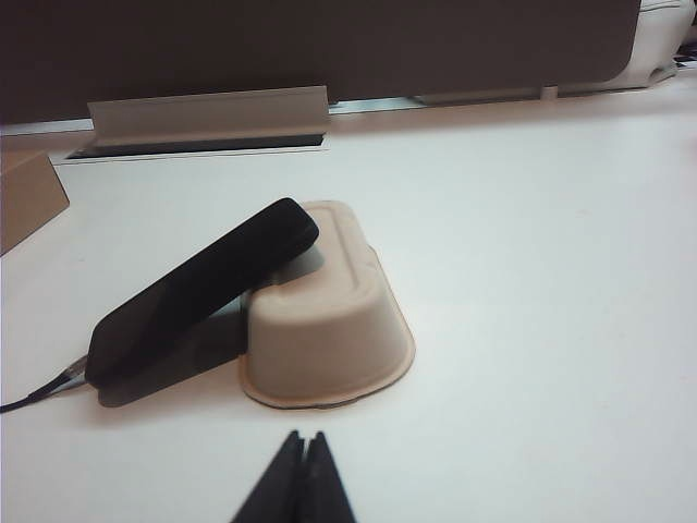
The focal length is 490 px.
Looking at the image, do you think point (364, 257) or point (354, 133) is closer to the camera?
point (364, 257)

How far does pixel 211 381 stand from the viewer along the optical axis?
314mm

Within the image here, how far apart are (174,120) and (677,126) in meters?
0.68

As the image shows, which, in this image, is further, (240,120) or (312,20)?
(240,120)

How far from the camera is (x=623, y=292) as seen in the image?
34.9cm

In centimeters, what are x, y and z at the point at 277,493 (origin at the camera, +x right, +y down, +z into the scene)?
(-1.3, 3.8, 8.0)

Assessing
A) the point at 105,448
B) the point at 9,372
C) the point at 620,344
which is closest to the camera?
the point at 105,448

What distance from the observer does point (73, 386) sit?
32.2 cm

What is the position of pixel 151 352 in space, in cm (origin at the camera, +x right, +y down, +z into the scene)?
(-12.1, 5.5, 29.7)

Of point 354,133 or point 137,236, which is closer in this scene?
point 137,236

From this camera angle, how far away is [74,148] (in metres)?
0.76

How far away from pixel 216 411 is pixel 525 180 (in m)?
0.38

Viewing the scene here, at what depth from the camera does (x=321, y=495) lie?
83 mm

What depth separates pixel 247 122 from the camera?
29.45 inches

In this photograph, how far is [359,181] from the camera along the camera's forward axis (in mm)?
555

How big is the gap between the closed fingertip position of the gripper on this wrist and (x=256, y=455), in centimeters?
18.7

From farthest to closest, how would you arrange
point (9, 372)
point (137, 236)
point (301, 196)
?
point (301, 196), point (137, 236), point (9, 372)

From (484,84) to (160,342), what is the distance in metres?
0.61

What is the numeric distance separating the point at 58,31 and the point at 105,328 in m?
0.62

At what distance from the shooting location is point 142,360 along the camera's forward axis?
29.6cm

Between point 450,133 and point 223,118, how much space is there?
0.34m

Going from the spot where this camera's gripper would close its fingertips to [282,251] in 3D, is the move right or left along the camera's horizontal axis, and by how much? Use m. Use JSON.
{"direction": "left", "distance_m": 0.035}

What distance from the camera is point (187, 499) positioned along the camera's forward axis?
248 millimetres

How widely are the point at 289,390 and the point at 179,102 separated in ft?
1.96

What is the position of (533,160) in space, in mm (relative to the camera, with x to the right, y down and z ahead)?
(200, -111, 556)

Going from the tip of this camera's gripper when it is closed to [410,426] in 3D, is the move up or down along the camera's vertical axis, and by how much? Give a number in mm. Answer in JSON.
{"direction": "down", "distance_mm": 54}

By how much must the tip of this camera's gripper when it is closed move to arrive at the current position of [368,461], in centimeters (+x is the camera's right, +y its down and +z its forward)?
(1.6, 6.6, 16.0)
